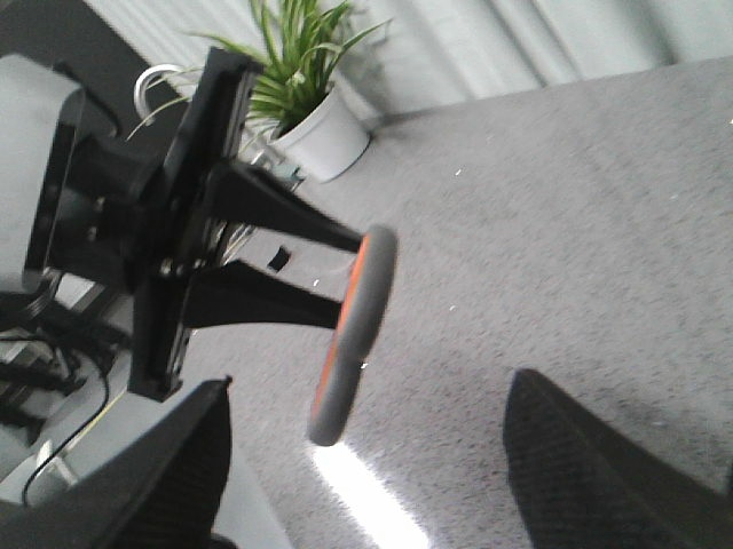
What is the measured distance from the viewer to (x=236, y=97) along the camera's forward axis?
0.782ft

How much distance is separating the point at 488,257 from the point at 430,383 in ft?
0.511

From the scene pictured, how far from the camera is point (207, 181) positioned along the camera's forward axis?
0.784 ft

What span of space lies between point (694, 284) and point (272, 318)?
316mm

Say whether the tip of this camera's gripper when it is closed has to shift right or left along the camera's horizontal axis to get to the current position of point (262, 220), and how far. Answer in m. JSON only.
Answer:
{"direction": "left", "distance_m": 0.048}

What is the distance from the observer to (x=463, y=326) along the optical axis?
54.0 cm

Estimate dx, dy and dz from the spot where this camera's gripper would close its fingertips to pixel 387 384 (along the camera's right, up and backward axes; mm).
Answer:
(16, -89, -436)

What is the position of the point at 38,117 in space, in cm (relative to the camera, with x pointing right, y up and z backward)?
(-10.6, 4.7, -18.1)

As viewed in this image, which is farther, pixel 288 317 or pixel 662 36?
pixel 662 36

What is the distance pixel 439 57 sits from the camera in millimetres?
895

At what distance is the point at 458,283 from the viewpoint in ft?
1.947

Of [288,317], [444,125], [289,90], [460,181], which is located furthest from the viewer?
[289,90]

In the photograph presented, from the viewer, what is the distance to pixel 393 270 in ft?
0.631

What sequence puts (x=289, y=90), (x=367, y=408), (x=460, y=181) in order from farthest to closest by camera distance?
(x=289, y=90) > (x=460, y=181) > (x=367, y=408)

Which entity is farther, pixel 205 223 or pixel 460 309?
pixel 460 309

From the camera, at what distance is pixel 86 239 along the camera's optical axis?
23.6 centimetres

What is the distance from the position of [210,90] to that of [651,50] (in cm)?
59.1

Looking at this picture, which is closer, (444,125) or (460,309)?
(460,309)

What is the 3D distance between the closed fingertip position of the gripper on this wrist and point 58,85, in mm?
152

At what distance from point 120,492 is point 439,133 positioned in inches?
35.21

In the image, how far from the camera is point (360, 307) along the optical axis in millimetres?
177

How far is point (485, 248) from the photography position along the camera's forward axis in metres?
0.606

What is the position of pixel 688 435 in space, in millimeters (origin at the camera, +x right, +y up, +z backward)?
(189, -103, -336)

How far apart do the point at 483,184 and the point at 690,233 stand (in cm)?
29.6

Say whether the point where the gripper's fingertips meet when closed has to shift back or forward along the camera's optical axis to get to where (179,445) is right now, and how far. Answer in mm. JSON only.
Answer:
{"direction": "back", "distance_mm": 31}

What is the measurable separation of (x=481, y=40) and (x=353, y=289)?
2.320ft

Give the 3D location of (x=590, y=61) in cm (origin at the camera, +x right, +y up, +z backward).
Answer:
(27.2, 25.0, -70.1)
